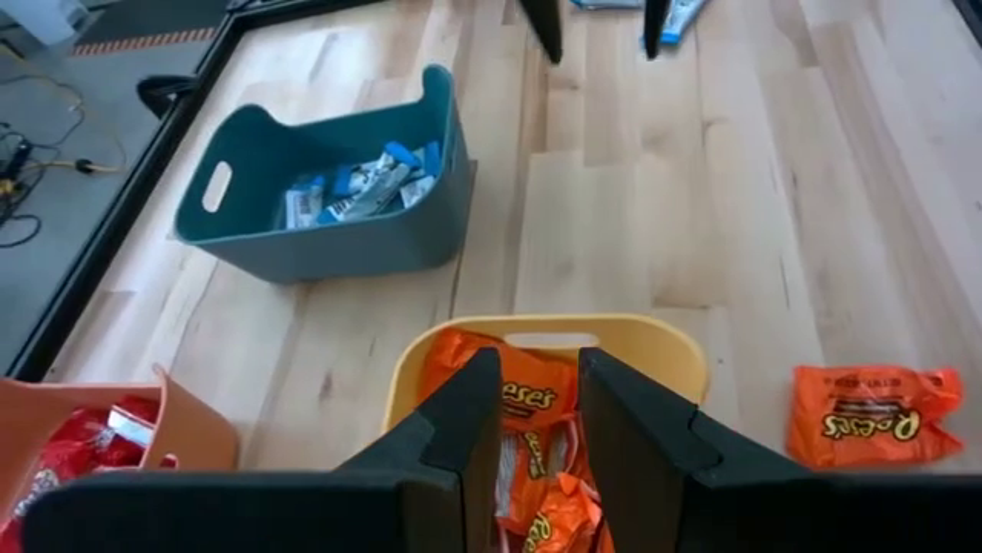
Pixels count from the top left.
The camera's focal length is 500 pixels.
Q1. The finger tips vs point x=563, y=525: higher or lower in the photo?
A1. higher

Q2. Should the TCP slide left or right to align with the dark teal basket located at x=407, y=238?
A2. left

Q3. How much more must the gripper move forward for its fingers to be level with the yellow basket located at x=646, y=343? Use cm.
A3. approx. 11.0 cm

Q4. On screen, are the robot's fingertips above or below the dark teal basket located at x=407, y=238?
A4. below

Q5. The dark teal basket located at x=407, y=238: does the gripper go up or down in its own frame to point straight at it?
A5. down

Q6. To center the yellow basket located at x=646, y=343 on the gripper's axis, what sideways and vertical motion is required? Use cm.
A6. right: 6.0 cm, down: 5.0 cm

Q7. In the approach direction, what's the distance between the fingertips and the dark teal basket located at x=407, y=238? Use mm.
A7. approx. 213 mm

